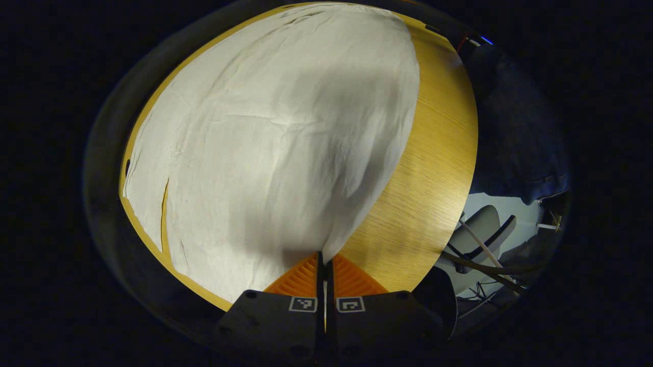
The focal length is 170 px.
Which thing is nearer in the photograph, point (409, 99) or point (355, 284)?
point (355, 284)

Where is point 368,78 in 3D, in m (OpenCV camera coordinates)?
(0.044, -0.130, 0.132)

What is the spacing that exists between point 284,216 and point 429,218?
0.146 metres

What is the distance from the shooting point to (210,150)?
0.146m

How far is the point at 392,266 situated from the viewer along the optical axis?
0.148 metres

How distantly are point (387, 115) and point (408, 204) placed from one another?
0.098 m

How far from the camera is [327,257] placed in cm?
13.5

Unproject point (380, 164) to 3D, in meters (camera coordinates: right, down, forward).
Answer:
(0.047, -0.023, 0.137)

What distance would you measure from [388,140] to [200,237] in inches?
9.88

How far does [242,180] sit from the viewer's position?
0.146 m

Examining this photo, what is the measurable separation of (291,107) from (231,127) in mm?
69

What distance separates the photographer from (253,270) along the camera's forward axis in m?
0.152

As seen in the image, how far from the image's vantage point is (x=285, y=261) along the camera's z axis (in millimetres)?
148

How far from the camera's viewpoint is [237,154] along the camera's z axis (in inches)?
5.67

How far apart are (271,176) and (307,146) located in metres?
0.045

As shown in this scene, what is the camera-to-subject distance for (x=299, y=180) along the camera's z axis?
5.56 inches

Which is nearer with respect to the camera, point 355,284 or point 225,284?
point 355,284

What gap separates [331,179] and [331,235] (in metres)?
0.058

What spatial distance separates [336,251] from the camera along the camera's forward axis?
13.8cm

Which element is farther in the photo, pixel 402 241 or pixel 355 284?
pixel 402 241

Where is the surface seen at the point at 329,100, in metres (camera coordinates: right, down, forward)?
(0.002, -0.095, 0.137)
